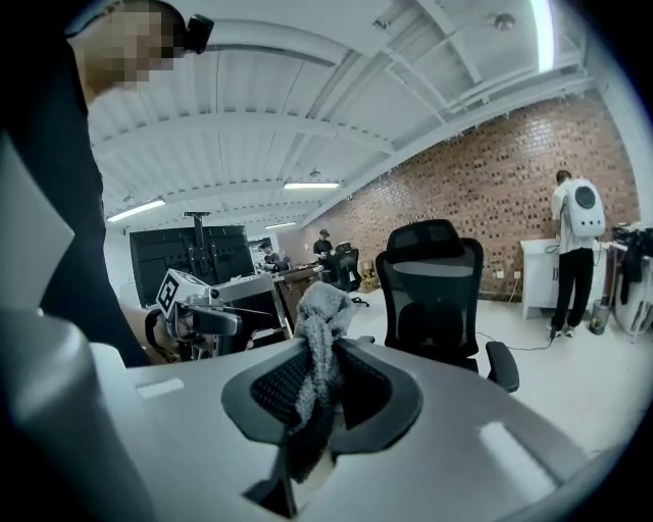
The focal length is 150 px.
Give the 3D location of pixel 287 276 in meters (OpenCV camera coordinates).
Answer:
(-0.218, 0.085, 0.818)

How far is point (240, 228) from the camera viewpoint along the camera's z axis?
1695 millimetres

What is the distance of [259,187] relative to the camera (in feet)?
9.556

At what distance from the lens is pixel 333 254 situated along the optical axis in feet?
8.303

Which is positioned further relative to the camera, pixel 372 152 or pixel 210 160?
pixel 372 152

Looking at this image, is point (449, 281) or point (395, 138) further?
point (395, 138)

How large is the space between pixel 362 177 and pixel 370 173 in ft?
0.821

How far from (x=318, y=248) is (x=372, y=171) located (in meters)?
2.064

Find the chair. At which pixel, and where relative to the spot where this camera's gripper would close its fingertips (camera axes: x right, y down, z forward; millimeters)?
[434, 295], offset (505, 106, 523)

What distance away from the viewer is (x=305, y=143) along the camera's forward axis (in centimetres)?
209.2

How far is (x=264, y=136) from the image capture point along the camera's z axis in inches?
67.44

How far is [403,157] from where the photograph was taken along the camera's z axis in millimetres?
2348

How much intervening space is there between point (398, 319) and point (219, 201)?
13.812 ft

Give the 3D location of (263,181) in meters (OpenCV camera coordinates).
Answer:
(-1.349, -1.679, 2.923)

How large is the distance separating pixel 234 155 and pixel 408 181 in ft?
9.759

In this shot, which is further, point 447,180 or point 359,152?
point 359,152

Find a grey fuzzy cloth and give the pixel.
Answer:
(319, 342)

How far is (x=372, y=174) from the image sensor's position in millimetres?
3023

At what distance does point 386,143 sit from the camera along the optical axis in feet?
7.727
